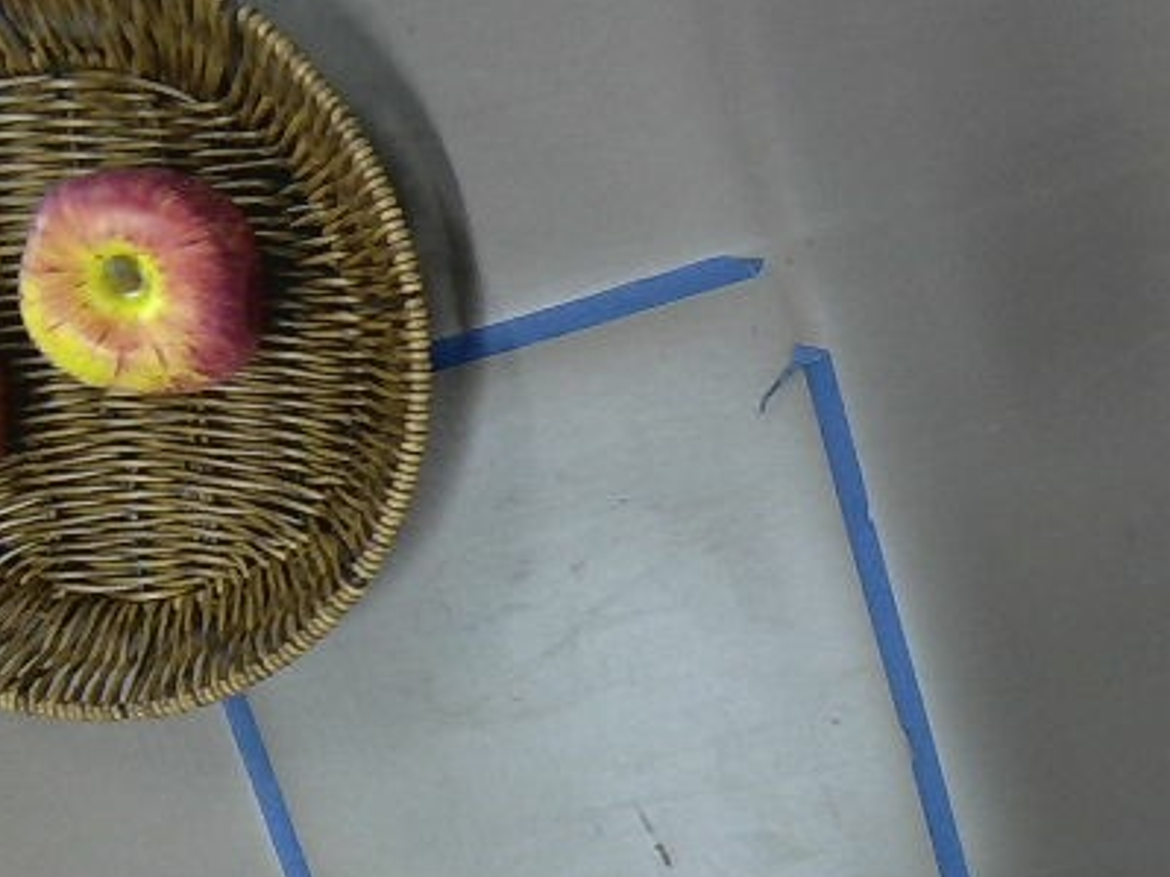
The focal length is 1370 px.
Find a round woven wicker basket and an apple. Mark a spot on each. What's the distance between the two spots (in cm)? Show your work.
Round woven wicker basket: pixel (156, 549), depth ≈ 48.2 cm
Apple: pixel (139, 271), depth ≈ 40.3 cm
Gap in the image plane ≈ 8.4 cm
Depth gap = 48.2 - 40.3 = 7.9 cm
Total distance = √(gap in the image plane² + depth gap²) = √(8.4² + 7.9²) = 11.5 cm
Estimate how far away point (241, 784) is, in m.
0.51
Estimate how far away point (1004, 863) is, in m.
0.49
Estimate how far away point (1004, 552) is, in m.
0.47
